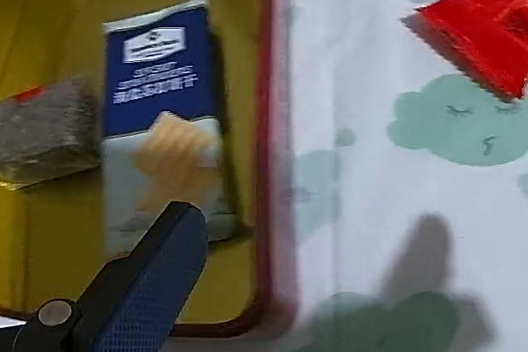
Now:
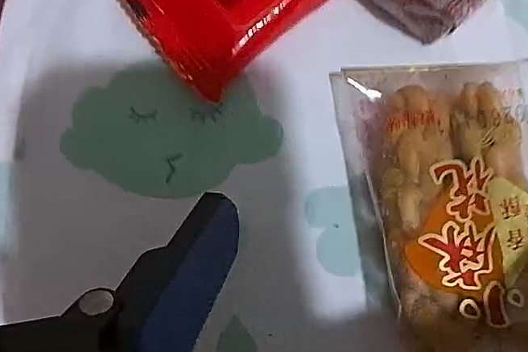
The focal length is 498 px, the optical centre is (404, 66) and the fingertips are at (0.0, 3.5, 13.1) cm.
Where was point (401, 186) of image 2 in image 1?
out of view
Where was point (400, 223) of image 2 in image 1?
out of view
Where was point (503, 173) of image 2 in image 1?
out of view
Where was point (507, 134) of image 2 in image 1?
out of view
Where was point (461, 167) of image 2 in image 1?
out of view
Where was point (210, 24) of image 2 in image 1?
[512, 51]
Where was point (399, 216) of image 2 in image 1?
out of view
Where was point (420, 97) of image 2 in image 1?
out of view
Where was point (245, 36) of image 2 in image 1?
out of view
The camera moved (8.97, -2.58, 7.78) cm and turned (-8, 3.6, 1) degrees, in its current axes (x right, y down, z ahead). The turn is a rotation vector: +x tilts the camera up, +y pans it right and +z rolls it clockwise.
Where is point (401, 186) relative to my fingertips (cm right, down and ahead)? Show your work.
In image 1: out of view, so can't triangulate
Depth by eye ≈ 11.7 cm
Right of the camera = (x − centre x) × depth / focal length = (401 − 404) × 11.7 / 498 = -0.1 cm
Down from the camera = (y − centre y) × depth / focal length = (186 − 66) × 11.7 / 498 = 2.8 cm
From the fingertips = (right, down, depth) − fingertips = (-0.1, 2.8, 11.7) − (0.0, 3.5, 13.1) = (-0.1, -0.7, -1.4) cm
Is that point where the fingertips would close? yes
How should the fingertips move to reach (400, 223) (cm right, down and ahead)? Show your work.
In image 1: out of view, so can't triangulate
Depth by eye ≈ 11.2 cm
Right of the camera ≈ -0.1 cm
Down from the camera ≈ 3.7 cm
From the fingertips = (right, down, depth) − fingertips = (-0.1, 3.7, 11.2) − (0.0, 3.5, 13.1) = (-0.1, 0.2, -1.9) cm
Is that point where the fingertips would close? yes
